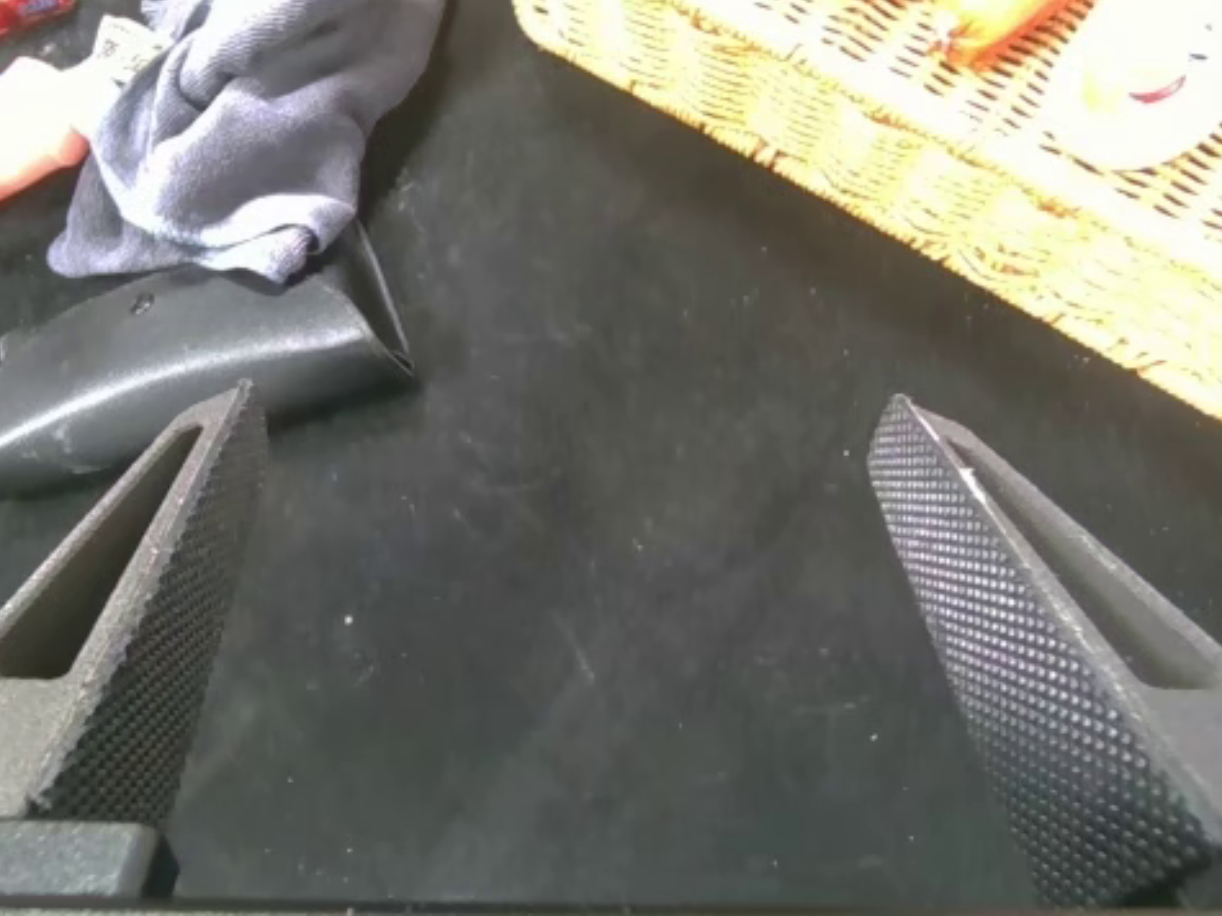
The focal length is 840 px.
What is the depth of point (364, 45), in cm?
31.3
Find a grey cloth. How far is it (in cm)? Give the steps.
Position in the image: (217, 183)
Edge pixels: (132, 83), (358, 175)
Apparent size = sqrt((358 - 132)**2 + (175 - 83)**2) = 244 px
True size ~ 9.0 cm
Distance = focal length * true size / apparent size = 840 * 9.0 / 244 = 31.0 cm
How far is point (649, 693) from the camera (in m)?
0.277
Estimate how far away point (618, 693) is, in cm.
27.9
